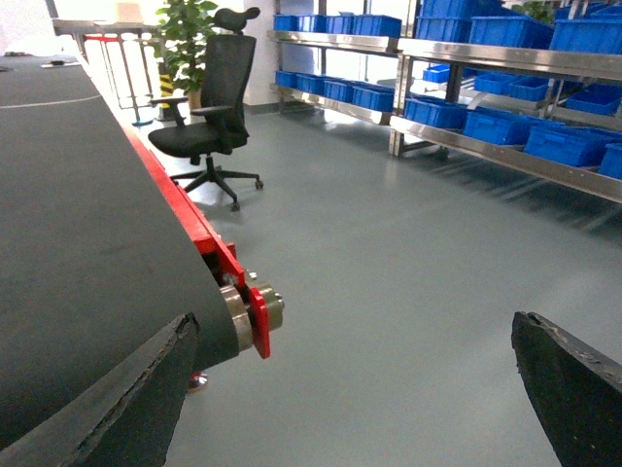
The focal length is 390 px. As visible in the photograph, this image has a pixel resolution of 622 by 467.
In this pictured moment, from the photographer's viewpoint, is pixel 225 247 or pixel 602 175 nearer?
pixel 225 247

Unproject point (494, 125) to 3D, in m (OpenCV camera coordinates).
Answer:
(1.106, -0.743, 2.465)

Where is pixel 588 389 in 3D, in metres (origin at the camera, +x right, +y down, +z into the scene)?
(0.052, 0.029, 0.076)

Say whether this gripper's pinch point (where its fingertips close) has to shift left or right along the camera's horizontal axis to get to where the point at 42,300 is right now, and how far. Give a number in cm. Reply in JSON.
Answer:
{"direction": "left", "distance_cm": 32.4}

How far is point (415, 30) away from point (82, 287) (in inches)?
116.92

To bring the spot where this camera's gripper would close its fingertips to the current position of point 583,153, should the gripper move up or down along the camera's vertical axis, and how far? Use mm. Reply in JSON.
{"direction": "up", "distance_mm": 505}

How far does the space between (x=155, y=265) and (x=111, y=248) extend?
0.282 feet

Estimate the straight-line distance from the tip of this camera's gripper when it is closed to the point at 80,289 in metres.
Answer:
0.46

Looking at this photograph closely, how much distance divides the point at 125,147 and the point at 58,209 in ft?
1.11

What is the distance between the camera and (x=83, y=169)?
812mm

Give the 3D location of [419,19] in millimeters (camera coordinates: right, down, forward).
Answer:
(695, -1543, 2698)

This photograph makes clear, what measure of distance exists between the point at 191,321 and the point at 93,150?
3.237 feet

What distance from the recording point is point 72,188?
73.1cm

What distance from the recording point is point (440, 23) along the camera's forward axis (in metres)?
2.55

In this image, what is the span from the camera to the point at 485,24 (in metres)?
2.32

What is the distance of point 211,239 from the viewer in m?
0.57

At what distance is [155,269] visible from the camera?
1.637 feet

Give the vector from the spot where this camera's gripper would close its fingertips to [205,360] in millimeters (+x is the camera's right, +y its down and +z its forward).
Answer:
(-137, 110, 340)

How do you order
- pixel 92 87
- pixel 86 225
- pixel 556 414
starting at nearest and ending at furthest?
pixel 556 414 < pixel 86 225 < pixel 92 87

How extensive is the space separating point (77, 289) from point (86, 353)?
10.6cm

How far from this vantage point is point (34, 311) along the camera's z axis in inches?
16.80

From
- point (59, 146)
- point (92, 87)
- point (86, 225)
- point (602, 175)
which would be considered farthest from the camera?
point (602, 175)

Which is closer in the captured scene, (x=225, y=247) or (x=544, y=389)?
(x=544, y=389)

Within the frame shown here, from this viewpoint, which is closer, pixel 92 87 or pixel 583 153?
pixel 92 87

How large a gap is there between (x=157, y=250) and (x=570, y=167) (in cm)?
226.6

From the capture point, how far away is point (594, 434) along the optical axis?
75 millimetres

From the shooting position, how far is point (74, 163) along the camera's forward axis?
0.84 metres
